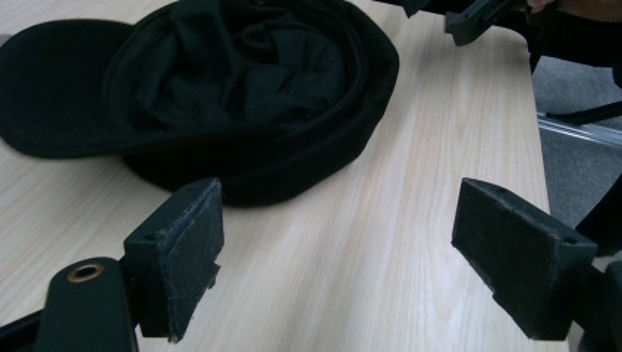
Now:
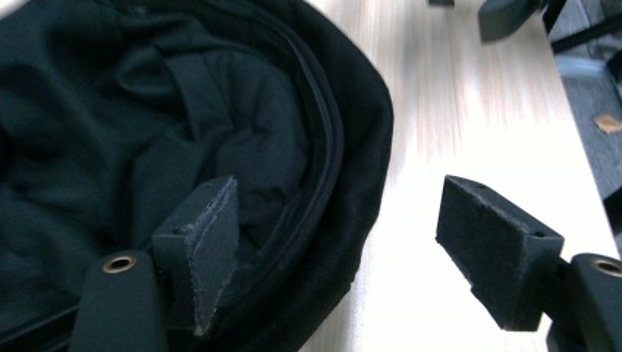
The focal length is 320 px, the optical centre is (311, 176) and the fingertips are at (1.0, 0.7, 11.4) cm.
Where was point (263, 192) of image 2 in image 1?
[316, 99]
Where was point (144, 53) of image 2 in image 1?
[257, 27]
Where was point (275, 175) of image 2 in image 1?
[324, 91]
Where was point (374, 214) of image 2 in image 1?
[380, 114]
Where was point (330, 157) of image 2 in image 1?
[358, 81]
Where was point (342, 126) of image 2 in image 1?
[368, 70]
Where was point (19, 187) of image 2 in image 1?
[184, 79]
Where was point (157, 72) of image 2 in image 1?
[263, 37]
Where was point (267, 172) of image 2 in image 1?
[320, 90]
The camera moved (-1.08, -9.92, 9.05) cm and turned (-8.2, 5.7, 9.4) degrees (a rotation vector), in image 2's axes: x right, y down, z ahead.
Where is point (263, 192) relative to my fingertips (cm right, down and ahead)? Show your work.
Same point in image 1: (316, 99)
Lens distortion: small
Without the rotation = (316, 99) rotated by (8.2, -5.7, -9.4) degrees = (266, 51)
Parallax in y = 51 - 192 = -141 px
Pixels from centre = 51 - 176 = -125 px
Depth = (focal length · move down - pixels from centre · move ahead) / parallax = (320 · (-9.92) - (-125) · 9.05) / (-141) = (-3174.4 - (-1131.25)) / (-141) = -2043.15 / (-141) = 14.5 cm
Right of the camera = (x - centre x) · depth / focal length = (263 - 311) · 14.5 / 320 = -2.2 cm
Down from the camera = (y - centre y) · depth / focal length = (192 - 176) · 14.5 / 320 = 0.7 cm
From the fingertips = (right, down, depth) - fingertips = (-2.2, 0.7, 14.5) - (1.0, 0.7, 11.4) = (-3.2, 0.0, 3.1) cm
Between the fingers? no
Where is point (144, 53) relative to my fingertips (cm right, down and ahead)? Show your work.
Same point in image 1: (257, 27)
Lens distortion: small
Without the rotation = (257, 27) rotated by (8.2, -5.7, -9.4) degrees = (187, -23)
Parallax in y = -23 - 53 = -76 px
Pixels from centre = -23 - 176 = -199 px
Depth = (focal length · move down - pixels from centre · move ahead) / parallax = (320 · (-9.92) - (-199) · 9.05) / (-76) = (-3174.4 - (-1800.95)) / (-76) = -1373.45 / (-76) = 18.1 cm
Right of the camera = (x - centre x) · depth / focal length = (144 - 311) · 18.1 / 320 = -9.4 cm
Down from the camera = (y - centre y) · depth / focal length = (53 - 176) · 18.1 / 320 = -7.0 cm
From the fingertips = (right, down, depth) - fingertips = (-9.4, -7.0, 18.1) - (1.0, 0.7, 11.4) = (-10.4, -7.7, 6.7) cm
Between the fingers? no
